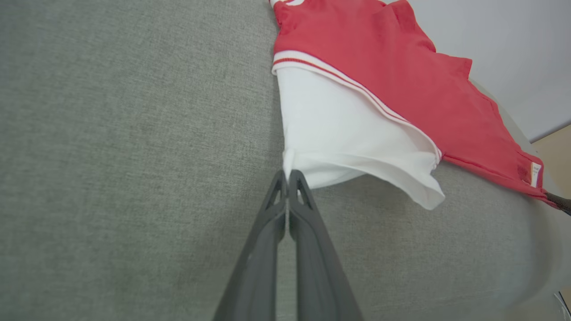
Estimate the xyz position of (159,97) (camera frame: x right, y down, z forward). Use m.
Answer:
(-0.067, -0.031, 0.119)

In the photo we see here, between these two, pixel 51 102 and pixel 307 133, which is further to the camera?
pixel 307 133

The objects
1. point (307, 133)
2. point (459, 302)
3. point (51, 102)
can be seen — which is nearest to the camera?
point (51, 102)

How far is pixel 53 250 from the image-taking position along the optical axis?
0.084m

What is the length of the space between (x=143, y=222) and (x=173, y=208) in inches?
0.53

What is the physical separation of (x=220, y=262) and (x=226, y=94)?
97 millimetres

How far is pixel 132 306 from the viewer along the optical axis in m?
0.092

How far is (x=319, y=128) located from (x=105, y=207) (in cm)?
12.7

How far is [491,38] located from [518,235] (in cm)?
73.1

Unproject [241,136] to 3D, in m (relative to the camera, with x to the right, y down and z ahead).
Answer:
(-0.026, -0.011, 0.135)

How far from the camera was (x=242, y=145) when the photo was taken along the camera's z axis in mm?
133

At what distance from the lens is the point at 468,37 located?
648 millimetres

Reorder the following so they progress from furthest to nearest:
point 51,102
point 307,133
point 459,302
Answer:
point 459,302
point 307,133
point 51,102

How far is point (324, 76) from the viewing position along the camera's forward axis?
0.180 m

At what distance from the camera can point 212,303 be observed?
10.5cm

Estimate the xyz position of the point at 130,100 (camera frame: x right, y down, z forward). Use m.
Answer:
(-0.079, -0.027, 0.113)

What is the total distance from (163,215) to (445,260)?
21.6cm

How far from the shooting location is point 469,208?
0.213 meters

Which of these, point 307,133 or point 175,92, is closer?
point 175,92

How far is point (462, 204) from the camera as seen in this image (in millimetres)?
211

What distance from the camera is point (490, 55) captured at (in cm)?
70.4

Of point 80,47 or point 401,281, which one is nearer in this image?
point 80,47

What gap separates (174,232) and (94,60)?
99 mm
